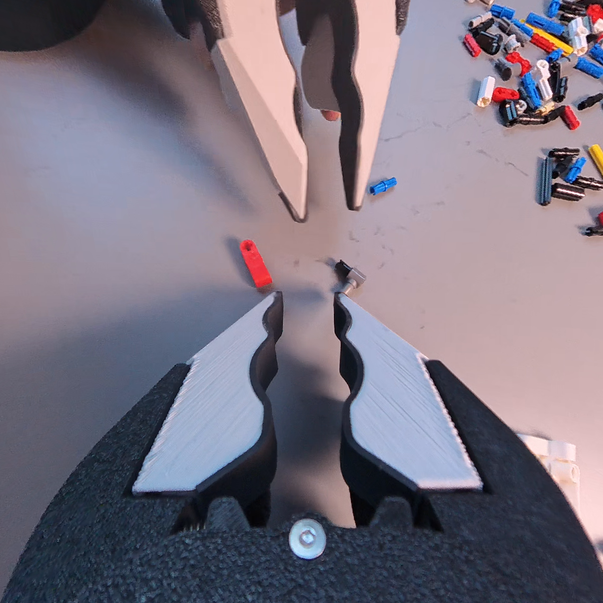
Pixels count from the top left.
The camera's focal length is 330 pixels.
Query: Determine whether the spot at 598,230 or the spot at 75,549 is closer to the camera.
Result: the spot at 75,549
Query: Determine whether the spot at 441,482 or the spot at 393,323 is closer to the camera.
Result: the spot at 441,482
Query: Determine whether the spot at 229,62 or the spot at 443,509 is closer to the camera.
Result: the spot at 443,509
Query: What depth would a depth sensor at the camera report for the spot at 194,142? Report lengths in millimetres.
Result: 188mm
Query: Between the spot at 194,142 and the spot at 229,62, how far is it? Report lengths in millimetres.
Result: 78mm
